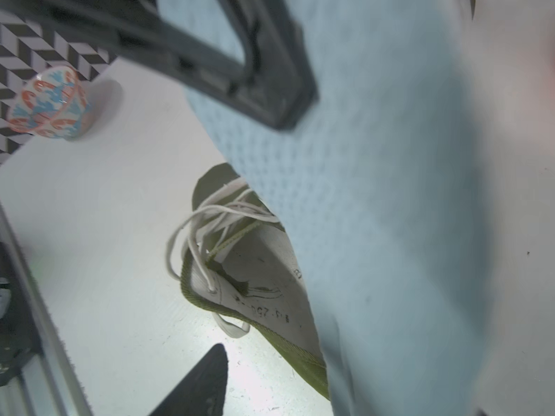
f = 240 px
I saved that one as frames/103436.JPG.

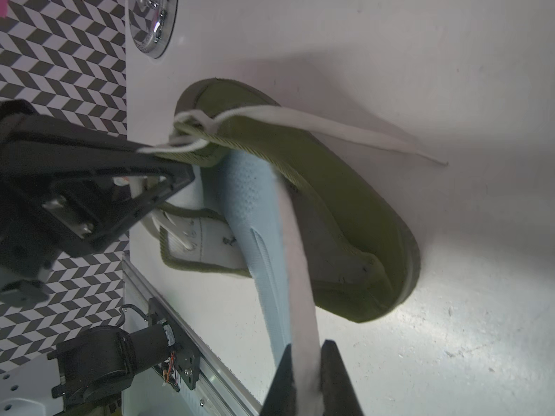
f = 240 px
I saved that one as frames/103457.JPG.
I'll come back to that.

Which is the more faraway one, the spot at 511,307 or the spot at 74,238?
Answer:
spot at 74,238
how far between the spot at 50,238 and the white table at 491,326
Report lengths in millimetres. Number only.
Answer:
254
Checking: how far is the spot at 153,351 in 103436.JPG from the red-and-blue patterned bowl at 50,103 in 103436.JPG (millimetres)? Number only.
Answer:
439
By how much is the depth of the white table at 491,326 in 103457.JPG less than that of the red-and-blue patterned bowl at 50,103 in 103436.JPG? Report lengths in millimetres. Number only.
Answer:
298
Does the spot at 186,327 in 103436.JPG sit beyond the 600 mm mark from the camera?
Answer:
no
